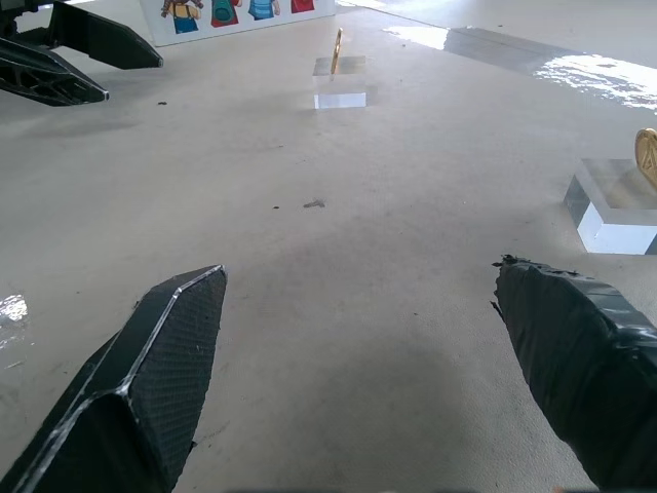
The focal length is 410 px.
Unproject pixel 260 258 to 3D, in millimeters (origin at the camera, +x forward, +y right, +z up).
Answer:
(142, -21, -4)

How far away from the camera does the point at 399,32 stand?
1.087 ft

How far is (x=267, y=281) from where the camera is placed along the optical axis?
0.436 feet

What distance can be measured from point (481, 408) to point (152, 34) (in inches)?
14.61

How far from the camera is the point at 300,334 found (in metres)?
0.12

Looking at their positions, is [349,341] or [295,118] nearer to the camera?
[349,341]

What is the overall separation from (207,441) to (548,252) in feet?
0.39

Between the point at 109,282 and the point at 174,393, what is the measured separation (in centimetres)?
8.2

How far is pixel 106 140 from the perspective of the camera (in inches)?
8.39

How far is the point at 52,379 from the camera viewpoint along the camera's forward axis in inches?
4.43

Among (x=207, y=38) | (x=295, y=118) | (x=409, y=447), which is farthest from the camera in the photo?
(x=207, y=38)

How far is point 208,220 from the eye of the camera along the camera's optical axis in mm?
160

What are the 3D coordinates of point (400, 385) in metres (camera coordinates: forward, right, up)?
(0.102, 0.021, -0.035)

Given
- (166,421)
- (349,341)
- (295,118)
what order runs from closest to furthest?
1. (166,421)
2. (349,341)
3. (295,118)

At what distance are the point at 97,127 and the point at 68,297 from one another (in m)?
0.13

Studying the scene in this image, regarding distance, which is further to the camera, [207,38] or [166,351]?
[207,38]

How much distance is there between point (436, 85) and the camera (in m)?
0.24

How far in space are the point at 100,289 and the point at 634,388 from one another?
0.14 metres

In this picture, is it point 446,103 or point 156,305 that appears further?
point 446,103

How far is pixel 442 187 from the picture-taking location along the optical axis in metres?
0.16

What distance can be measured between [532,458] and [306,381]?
54 millimetres

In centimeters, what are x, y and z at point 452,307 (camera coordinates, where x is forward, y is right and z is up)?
(11.9, 3.9, -1.8)

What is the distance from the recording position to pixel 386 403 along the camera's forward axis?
9.9 cm
